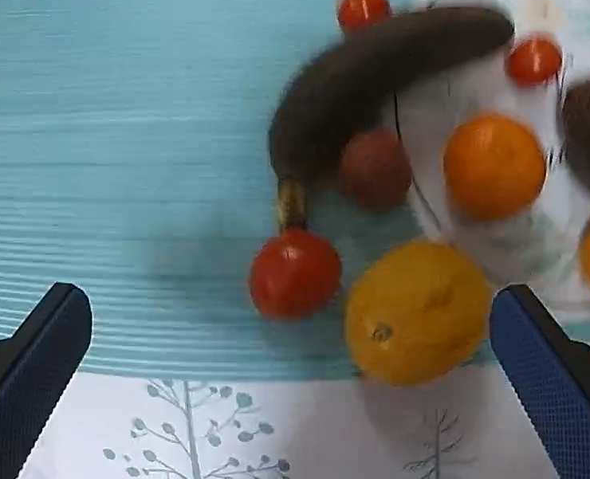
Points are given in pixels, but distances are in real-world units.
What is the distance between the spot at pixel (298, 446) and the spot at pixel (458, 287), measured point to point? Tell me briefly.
Roughly 9.4 centimeters in a straight line.
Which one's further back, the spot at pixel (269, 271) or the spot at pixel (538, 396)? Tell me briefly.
The more distant is the spot at pixel (269, 271).
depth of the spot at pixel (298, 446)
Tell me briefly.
Around 19.0 centimeters.
